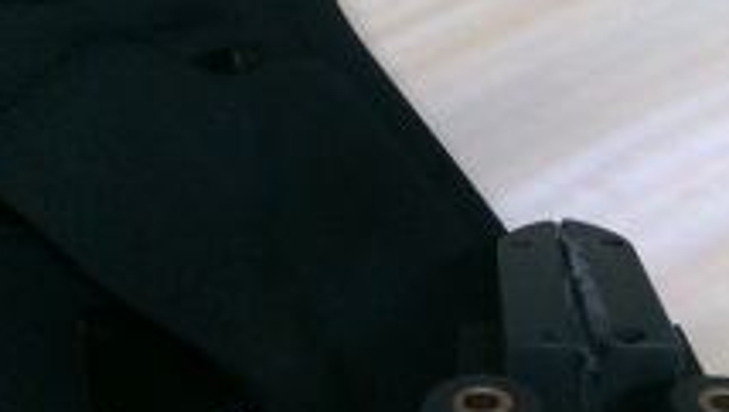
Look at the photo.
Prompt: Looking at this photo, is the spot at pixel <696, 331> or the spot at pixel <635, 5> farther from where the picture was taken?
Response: spot at pixel <635, 5>

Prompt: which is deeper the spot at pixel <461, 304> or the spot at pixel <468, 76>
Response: spot at pixel <468, 76>

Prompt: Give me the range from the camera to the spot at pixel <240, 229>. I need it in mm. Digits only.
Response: 119

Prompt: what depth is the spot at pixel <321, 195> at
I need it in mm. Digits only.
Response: 119

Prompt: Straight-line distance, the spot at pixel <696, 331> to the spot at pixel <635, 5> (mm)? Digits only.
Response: 65

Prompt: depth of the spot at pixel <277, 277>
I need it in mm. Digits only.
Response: 113

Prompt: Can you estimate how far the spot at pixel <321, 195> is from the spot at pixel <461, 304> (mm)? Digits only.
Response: 30

